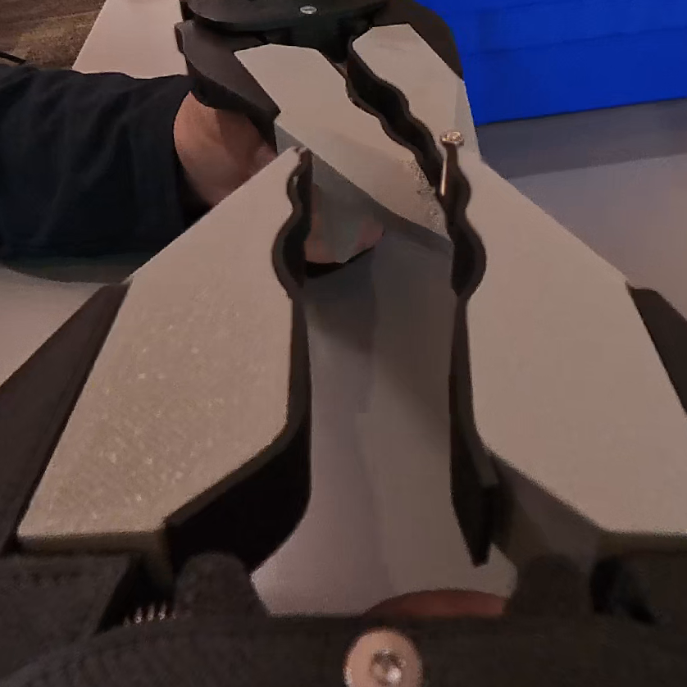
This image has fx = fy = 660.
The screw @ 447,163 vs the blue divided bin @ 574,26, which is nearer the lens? screw
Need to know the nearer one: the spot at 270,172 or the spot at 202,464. spot at 202,464
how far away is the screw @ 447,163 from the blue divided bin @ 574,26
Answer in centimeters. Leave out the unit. 25
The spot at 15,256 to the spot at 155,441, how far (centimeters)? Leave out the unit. 32
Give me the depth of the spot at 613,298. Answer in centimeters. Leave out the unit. 9
